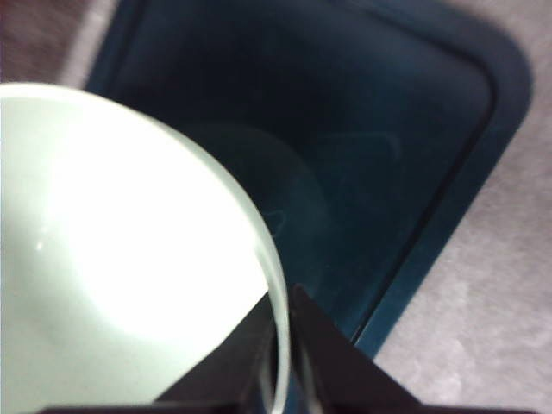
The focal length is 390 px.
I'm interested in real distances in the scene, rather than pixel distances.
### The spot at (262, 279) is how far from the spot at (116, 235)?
approx. 6.0 cm

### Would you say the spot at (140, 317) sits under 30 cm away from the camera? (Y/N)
Y

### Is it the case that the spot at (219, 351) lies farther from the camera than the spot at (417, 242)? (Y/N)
N

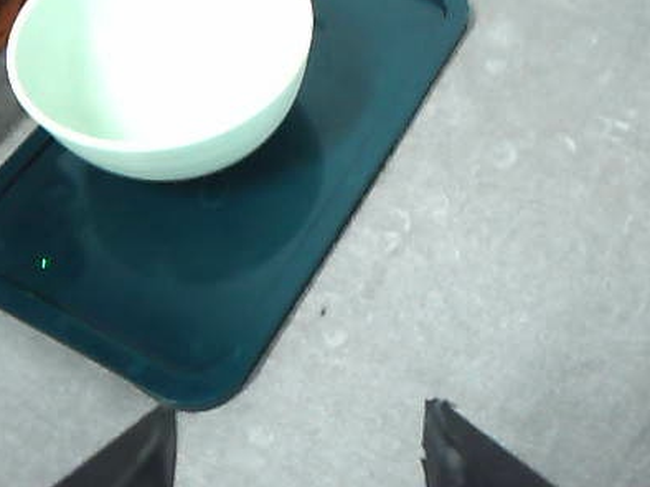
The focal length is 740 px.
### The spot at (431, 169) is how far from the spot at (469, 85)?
approx. 5.5 cm

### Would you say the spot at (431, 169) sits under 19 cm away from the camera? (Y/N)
N

